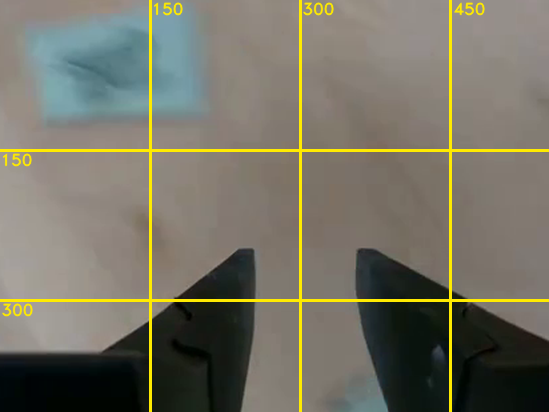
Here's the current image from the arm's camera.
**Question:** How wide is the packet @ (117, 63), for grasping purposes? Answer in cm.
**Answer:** 3.5 cm.

